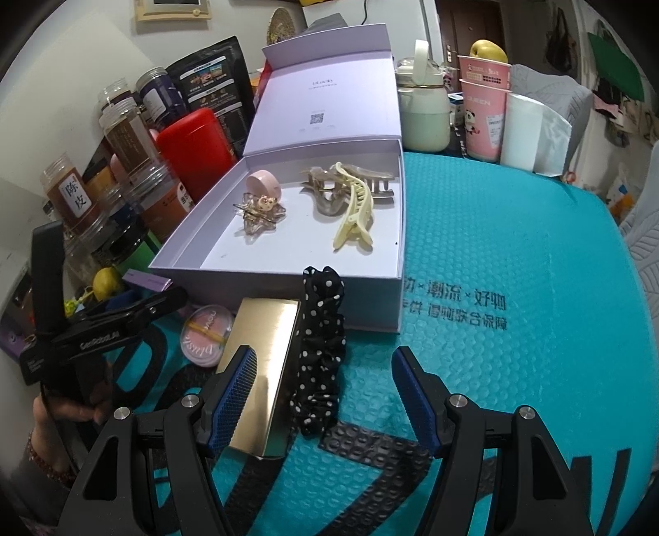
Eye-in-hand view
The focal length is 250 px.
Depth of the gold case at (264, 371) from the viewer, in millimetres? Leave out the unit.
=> 137
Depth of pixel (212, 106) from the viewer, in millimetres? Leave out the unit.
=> 333
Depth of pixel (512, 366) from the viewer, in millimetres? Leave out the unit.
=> 135
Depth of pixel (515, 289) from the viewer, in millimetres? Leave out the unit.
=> 171
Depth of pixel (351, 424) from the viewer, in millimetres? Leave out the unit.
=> 141
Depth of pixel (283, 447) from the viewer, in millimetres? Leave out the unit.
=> 132
